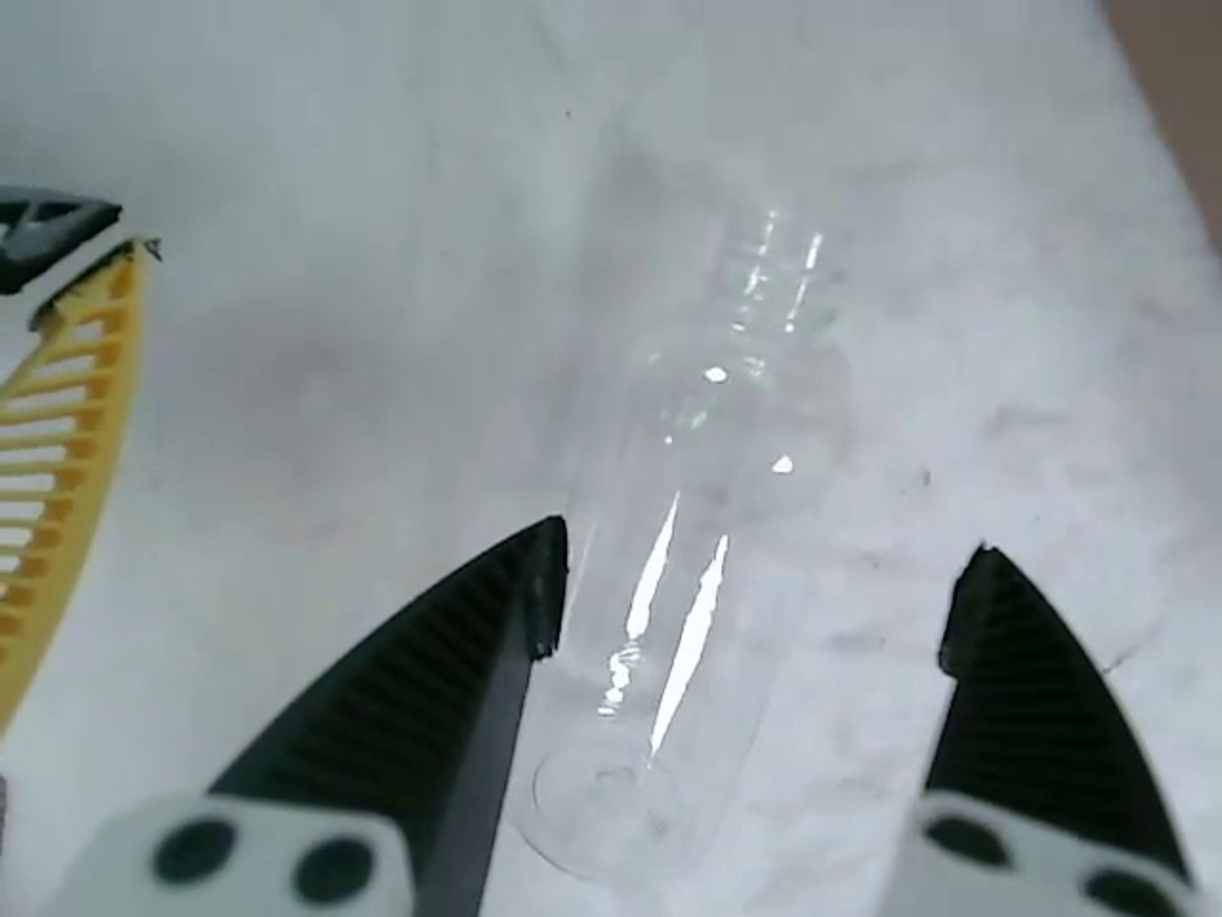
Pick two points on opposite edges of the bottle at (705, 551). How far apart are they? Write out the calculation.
Physical span ≈ 4.8 cm
Opposite edges: (567, 514), (804, 578)
Span in pixels = √((804 - 567)² + (578 - 514)²) = 245 px
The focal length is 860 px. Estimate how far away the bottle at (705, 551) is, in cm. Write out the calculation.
Depth = focal length · physical span / span in pixels = 860 · 4.8 / 245 = 16.8 cm
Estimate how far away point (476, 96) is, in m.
0.138
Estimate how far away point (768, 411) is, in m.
0.156
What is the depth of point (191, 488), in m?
0.162
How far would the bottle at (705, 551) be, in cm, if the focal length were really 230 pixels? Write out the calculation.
Depth = focal length · physical span / span in pixels = 230 · 4.8 / 245 = 4.5 cm
